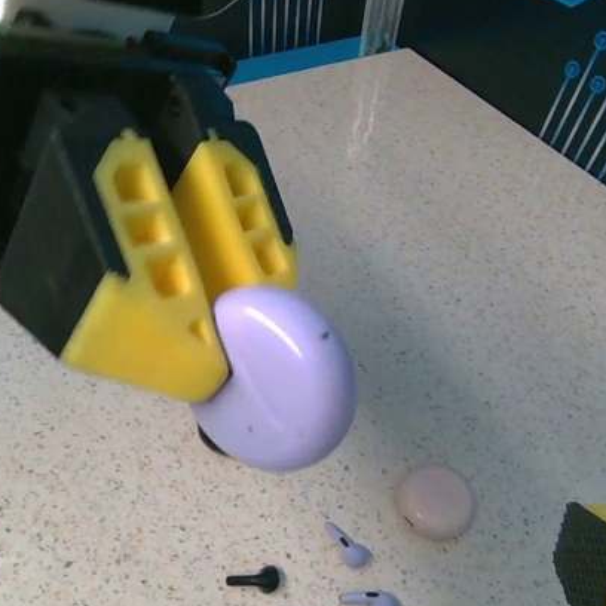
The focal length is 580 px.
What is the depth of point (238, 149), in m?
0.17
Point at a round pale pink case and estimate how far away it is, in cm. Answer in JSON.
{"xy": [435, 501], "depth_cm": 37.6}
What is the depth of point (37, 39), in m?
0.14
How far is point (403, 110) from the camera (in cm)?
73.4
